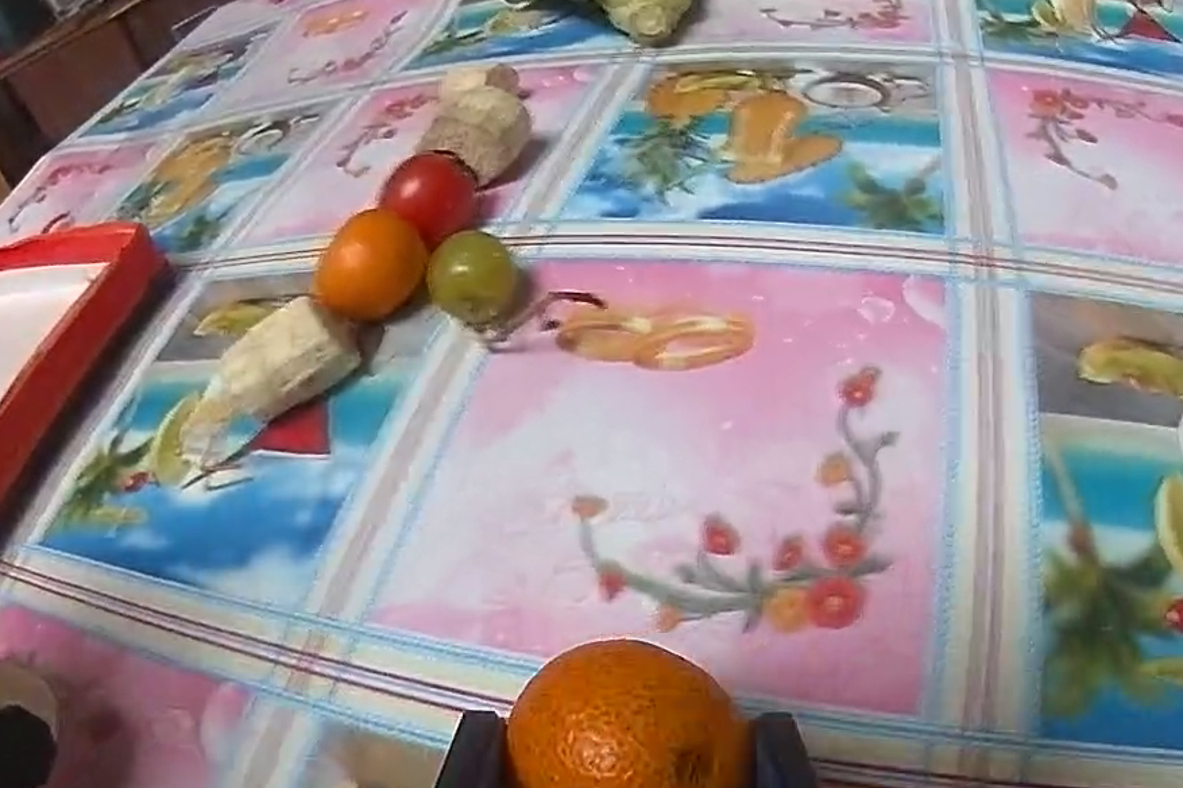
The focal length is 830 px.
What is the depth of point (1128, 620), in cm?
14.4
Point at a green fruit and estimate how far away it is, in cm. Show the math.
Position in the image: (471, 273)
Opposite edges: (455, 317), (495, 237)
Apparent span = √((495 − 455)² + (317 − 237)²) = 89 px
Real span ≈ 2.5 cm
Depth = focal length × real span ÷ apparent span = 830 × 2.5 ÷ 89 = 23.3 cm
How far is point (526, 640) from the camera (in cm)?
17.1
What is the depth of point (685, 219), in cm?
24.2
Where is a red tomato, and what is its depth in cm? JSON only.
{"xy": [433, 193], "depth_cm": 24.1}
